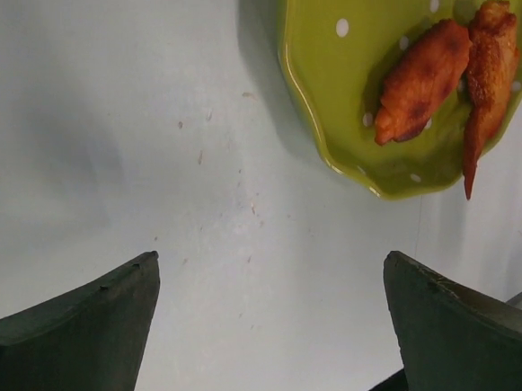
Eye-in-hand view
<question>Looking at the picture, are the fingertips to the right or to the left of the green dotted plate at (344, 38)?</question>
<answer>left</answer>
<question>Say right or left: where is the chicken wing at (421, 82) relative to the gripper jaws in the photo?</question>
<answer>right</answer>
